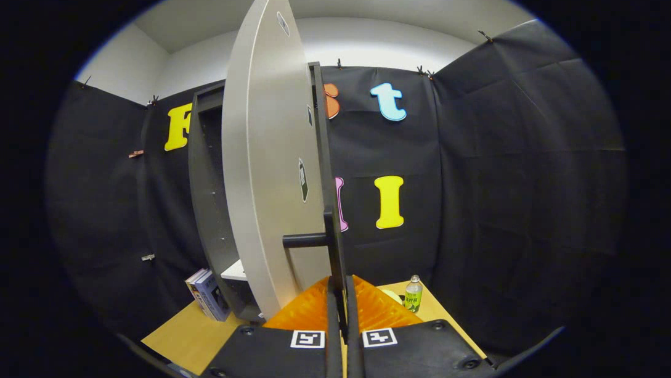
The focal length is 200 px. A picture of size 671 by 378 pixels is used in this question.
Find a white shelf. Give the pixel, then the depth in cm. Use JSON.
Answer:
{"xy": [235, 270], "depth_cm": 50.9}

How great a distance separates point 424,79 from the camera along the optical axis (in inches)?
37.67

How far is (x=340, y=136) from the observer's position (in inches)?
35.93

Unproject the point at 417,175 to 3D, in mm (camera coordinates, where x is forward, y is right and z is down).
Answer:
(959, 413, -79)

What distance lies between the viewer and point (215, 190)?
1.799 ft

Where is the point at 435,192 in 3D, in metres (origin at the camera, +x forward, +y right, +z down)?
(0.969, 0.522, 0.021)

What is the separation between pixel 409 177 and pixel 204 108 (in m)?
0.93

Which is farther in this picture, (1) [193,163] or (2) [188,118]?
(2) [188,118]

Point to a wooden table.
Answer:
(183, 339)

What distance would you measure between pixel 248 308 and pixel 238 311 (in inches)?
1.92

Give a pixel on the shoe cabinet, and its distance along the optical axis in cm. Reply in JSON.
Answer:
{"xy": [206, 196], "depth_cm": 50.0}

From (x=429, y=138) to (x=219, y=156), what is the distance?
978 millimetres

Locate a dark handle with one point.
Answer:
(305, 240)

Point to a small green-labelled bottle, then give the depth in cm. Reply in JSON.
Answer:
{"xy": [413, 293], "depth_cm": 54.5}

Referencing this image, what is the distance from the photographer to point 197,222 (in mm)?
446

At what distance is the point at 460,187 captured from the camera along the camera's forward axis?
0.87m

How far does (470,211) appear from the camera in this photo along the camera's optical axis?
80.1cm

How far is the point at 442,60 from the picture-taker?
98.7 cm

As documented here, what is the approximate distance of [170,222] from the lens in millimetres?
780

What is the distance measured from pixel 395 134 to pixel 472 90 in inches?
19.28

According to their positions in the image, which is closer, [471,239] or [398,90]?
[471,239]

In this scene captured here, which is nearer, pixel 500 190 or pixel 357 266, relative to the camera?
pixel 500 190
